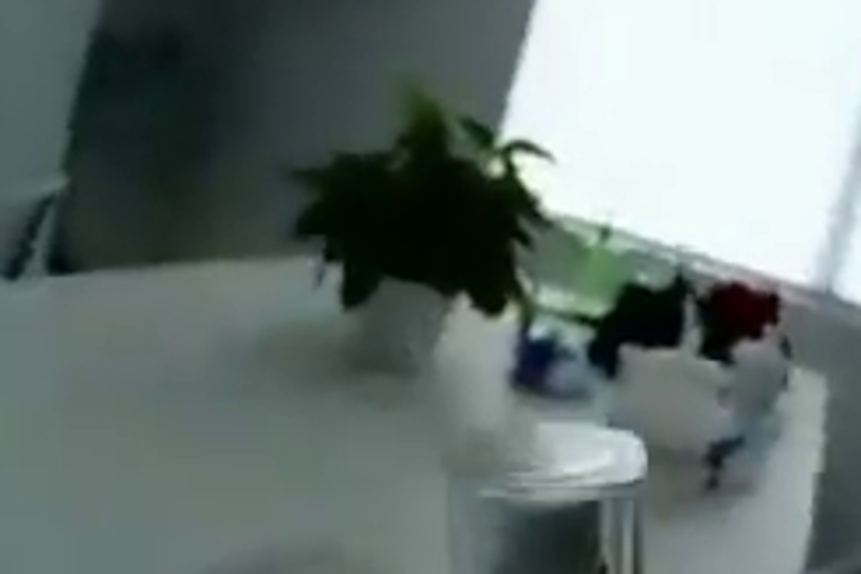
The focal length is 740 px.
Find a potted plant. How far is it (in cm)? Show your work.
Location: (432, 218)
Opposite edges: (389, 149), (489, 313)
Size in pixels = √((489 − 389)² + (313 − 149)²) = 192 px
Actual size ≈ 27.0 cm
Distance from the camera = focal length × actual size ÷ size in pixels = 740 × 27.0 ÷ 192 = 104.1 cm
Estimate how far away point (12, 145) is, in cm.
217.4
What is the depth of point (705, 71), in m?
2.198
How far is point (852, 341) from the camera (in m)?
2.158
